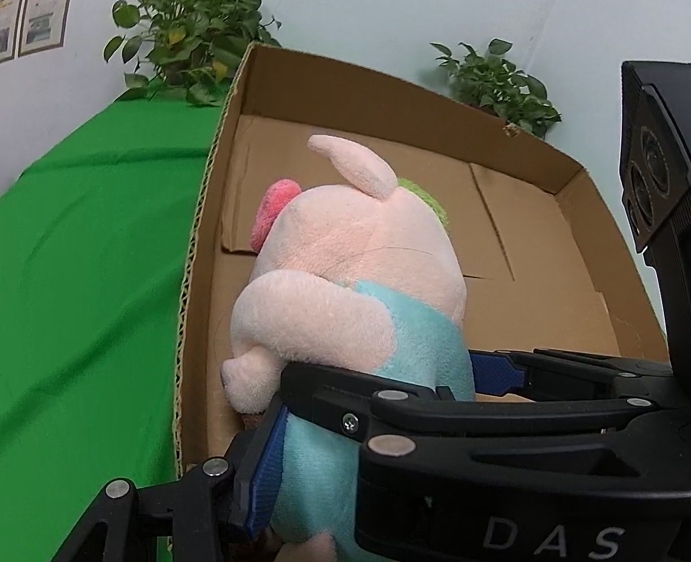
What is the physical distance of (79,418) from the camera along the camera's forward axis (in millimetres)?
195

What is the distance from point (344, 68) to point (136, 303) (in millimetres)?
289

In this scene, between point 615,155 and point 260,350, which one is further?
point 615,155

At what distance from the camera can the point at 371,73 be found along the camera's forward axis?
0.282 meters

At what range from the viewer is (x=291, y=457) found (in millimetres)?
95

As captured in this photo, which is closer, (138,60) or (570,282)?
(570,282)

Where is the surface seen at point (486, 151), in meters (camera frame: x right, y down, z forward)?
(0.166, -0.158, 0.372)

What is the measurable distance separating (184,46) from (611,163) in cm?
110.9

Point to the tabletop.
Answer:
(39, 322)

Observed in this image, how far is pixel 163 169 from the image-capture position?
1.538ft

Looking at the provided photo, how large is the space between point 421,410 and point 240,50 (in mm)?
908

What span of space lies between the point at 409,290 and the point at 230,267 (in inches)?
4.85

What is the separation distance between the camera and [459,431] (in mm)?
66

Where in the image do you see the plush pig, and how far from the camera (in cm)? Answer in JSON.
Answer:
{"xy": [357, 277], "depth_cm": 12.4}

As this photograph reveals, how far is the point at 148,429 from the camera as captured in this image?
21.6 cm

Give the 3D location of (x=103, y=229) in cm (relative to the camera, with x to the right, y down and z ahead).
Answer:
(-29.1, -6.7, 34.3)

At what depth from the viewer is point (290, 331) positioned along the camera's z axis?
0.107m

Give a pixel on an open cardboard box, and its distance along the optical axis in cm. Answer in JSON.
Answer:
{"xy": [527, 232], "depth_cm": 35.6}

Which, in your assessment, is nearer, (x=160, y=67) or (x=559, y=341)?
(x=559, y=341)

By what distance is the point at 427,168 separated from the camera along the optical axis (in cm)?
34.9
